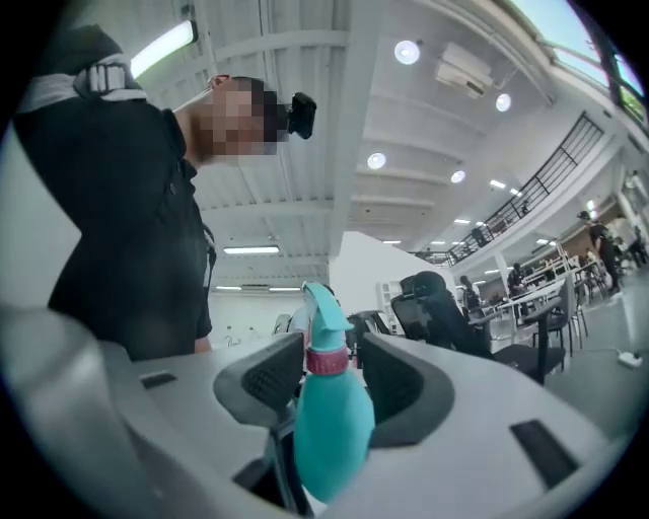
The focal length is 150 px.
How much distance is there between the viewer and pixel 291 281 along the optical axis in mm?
5580

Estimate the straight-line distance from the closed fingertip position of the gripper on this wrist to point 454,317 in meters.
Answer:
0.75

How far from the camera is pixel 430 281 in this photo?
0.70 m

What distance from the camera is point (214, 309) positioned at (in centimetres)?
553.1

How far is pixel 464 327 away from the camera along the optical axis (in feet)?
1.68

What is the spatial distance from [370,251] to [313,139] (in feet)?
11.03

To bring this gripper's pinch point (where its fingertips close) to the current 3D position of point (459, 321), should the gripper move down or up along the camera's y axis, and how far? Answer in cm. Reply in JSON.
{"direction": "down", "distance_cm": 23.1}

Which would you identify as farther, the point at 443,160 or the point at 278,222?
the point at 443,160

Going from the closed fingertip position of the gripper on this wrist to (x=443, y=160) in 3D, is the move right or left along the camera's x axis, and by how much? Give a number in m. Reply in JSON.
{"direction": "right", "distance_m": 4.100}

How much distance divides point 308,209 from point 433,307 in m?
1.96

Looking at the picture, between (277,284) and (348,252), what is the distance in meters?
3.31

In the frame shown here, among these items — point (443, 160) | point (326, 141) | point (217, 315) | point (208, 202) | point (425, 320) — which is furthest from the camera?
point (217, 315)

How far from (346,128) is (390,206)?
5729mm

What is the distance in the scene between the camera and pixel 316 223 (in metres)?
2.75

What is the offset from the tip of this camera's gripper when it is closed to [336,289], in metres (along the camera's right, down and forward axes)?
(0.129, 0.628, 3.168)

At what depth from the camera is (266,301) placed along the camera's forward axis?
6099mm

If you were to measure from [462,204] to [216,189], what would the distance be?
8.17m

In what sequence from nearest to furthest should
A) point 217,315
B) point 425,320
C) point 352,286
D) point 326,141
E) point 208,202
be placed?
point 425,320, point 326,141, point 208,202, point 352,286, point 217,315

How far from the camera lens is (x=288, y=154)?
1.53 meters

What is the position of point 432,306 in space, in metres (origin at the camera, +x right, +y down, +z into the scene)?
(0.533, 0.255, 0.697)

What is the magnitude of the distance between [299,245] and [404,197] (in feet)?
16.66

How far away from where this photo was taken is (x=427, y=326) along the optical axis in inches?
37.91

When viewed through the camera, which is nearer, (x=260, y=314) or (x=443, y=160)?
(x=443, y=160)

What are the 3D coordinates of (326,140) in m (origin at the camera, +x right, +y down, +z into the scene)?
(-0.049, -1.264, 1.405)

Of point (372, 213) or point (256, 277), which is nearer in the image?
point (256, 277)

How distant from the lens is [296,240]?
3248 mm

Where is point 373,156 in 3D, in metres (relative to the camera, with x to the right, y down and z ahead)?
(1.215, -2.868, 3.777)
